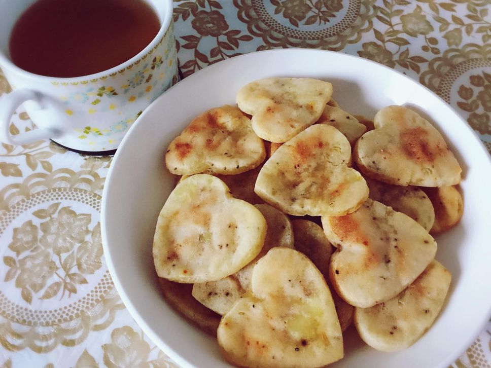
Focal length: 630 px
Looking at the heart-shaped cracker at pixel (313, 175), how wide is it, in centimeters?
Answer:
4.6 cm.
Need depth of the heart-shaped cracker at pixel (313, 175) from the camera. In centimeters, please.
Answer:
28.7 cm.
